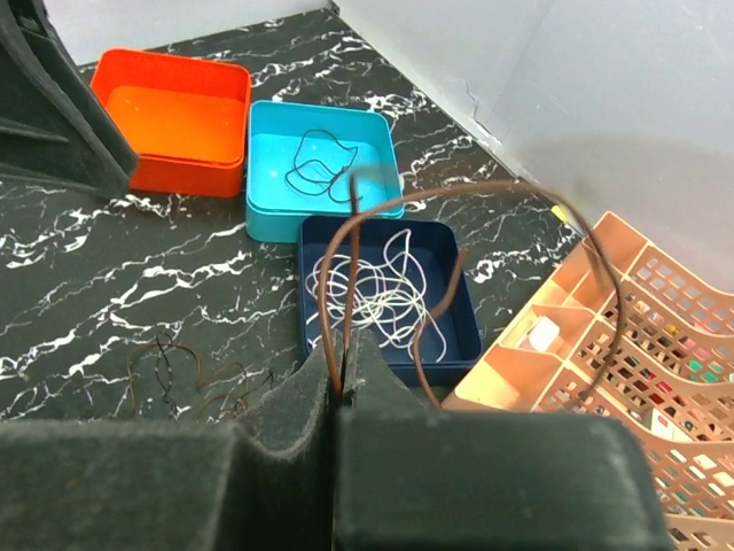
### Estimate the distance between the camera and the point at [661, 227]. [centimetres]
65.4

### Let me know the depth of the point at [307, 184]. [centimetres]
65.4

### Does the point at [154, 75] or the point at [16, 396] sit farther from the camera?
point at [154, 75]

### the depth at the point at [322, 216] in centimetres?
56.2

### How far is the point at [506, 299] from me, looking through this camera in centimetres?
62.7

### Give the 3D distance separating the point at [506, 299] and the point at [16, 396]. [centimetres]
52.9

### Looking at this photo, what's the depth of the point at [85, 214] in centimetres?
56.2

